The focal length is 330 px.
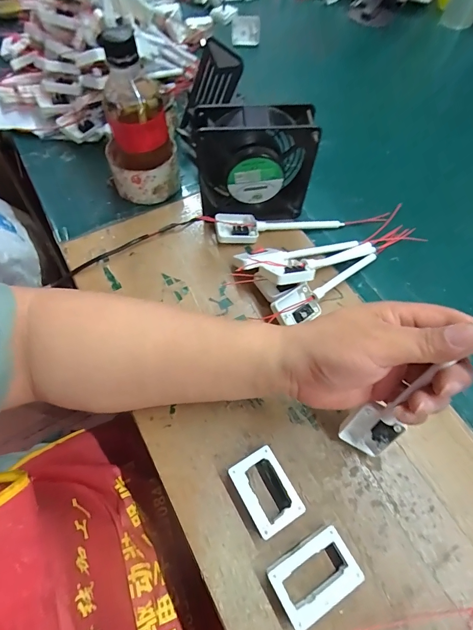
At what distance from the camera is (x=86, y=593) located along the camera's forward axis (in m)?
0.258

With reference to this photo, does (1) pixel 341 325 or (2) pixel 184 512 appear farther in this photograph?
(2) pixel 184 512

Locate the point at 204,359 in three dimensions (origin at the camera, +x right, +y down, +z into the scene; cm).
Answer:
(-2.4, 3.4, 25.1)

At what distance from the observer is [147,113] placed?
0.340 meters

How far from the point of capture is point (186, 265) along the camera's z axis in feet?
1.246

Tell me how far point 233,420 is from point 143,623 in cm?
18.7

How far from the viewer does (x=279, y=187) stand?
365mm

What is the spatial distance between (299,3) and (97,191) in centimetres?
63.7

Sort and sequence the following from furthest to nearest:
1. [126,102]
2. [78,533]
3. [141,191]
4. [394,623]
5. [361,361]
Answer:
1. [141,191]
2. [126,102]
3. [78,533]
4. [394,623]
5. [361,361]

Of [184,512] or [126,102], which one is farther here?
[126,102]

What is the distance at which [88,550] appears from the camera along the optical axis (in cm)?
28.9

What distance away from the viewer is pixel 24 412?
26.54 inches

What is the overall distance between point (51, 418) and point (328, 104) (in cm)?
78.7

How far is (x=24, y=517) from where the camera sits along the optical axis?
231 millimetres

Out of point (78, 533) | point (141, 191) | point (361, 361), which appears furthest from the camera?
point (141, 191)

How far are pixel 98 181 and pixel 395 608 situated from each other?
52.6cm

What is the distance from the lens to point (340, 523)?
10.64 inches

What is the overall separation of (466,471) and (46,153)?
0.596 m

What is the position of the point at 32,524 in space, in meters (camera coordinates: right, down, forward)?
(-0.141, 0.145, 0.231)

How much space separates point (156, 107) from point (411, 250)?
1.072ft

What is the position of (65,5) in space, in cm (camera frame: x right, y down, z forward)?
(-20.8, -37.7, 40.5)

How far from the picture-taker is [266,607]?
24.5cm

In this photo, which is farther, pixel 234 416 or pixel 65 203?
pixel 65 203
